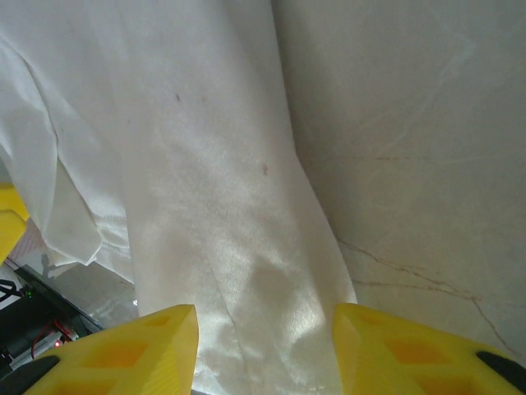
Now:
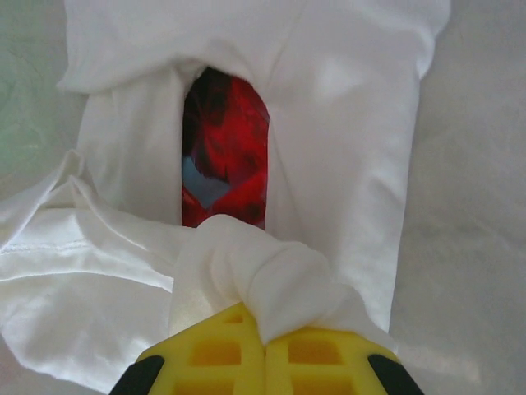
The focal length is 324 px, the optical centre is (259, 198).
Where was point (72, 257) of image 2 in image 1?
out of view
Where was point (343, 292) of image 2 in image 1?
moved
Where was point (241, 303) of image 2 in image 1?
moved
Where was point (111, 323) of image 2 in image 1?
out of view
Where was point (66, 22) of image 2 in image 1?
out of view
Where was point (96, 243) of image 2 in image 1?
out of view
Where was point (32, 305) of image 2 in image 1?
out of view
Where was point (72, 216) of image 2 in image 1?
out of view
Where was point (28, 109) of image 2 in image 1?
out of view
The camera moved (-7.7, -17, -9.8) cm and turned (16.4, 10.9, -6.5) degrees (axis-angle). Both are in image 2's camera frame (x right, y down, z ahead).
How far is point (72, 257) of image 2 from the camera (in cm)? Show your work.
Match in image 1: out of view, so can't triangulate
Depth by eye ≈ 16.8 cm
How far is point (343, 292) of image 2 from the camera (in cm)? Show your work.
Match in image 1: it moved, so can't triangulate
Depth by eye ≈ 8.0 cm
